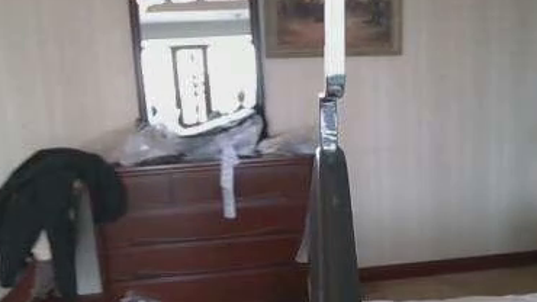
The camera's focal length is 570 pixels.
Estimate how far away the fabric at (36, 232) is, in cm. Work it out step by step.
Physical size ≈ 69.7 cm
Edges: (5, 287), (84, 153)
Apparent size = √((84 - 5)² + (287 - 153)²) = 156 px
Distance = focal length × physical size / apparent size = 570 × 69.7 / 156 = 254.7 cm
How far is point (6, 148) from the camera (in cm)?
319.6
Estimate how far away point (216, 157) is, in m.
2.908
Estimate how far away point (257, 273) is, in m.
3.032
